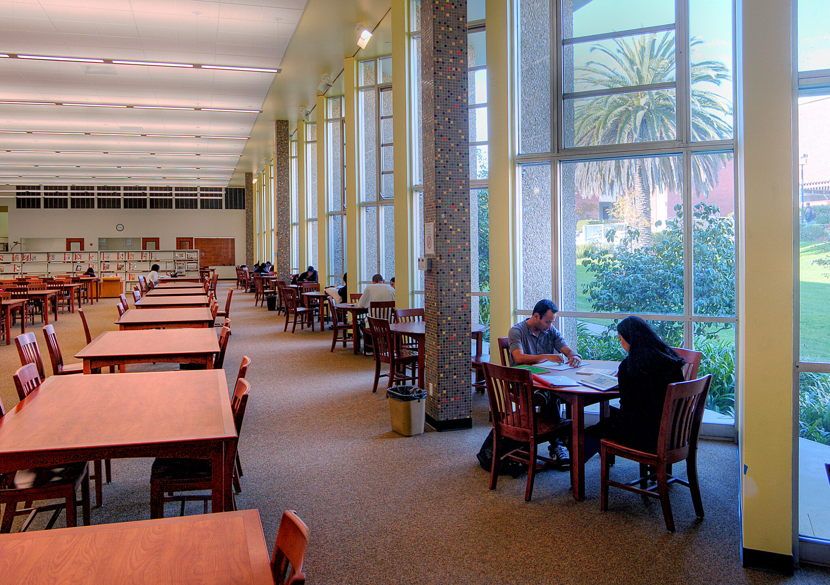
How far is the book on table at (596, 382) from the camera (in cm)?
350.8
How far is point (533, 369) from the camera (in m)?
3.88
